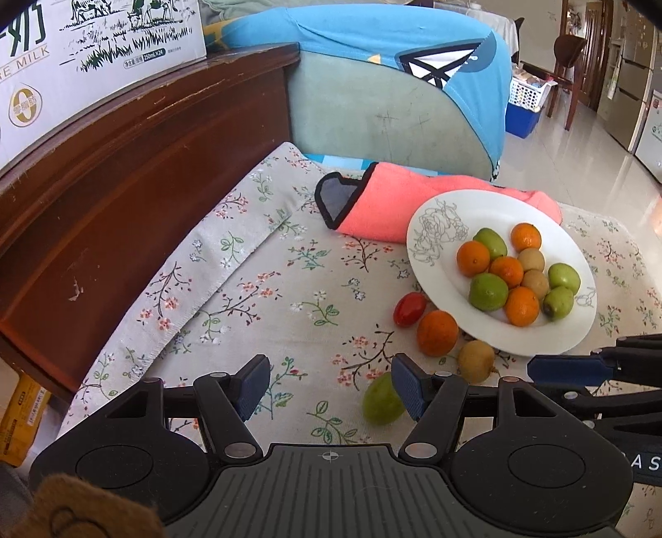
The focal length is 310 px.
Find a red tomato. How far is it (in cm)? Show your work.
Pixel: (410, 308)
Opposite edges: (395, 324), (424, 295)
Size in pixels = sqrt((424 - 395)^2 + (324 - 295)^2) = 41 px
Real size: about 3.1 cm
Distance from the camera = focal length * real size / size in pixels = 310 * 3.1 / 41 = 23.4 cm
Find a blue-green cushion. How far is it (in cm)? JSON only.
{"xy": [393, 104], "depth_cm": 36.5}
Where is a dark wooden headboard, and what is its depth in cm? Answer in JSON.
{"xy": [124, 186], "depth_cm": 18.7}
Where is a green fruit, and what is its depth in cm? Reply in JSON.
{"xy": [383, 399], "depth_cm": 17.5}
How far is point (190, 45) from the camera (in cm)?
23.6
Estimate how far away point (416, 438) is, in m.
0.065
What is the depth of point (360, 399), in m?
0.195
